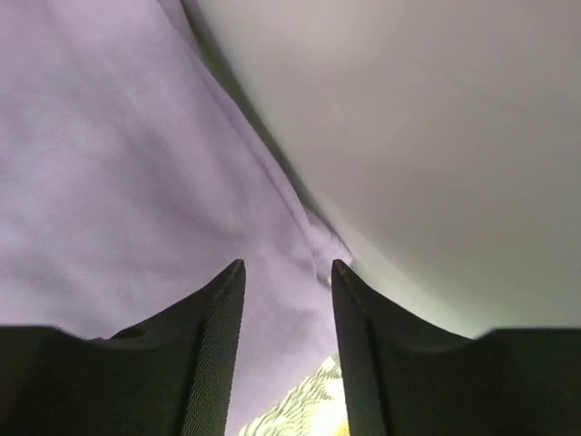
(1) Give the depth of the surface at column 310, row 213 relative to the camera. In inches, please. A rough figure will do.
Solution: 7
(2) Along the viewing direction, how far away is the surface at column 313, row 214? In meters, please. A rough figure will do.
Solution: 0.18
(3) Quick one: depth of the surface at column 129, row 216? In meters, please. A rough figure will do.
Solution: 0.17
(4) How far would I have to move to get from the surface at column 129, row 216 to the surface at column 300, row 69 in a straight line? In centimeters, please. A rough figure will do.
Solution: 11
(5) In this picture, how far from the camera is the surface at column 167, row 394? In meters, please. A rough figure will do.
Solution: 0.06
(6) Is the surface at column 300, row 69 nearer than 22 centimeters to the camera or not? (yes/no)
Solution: yes
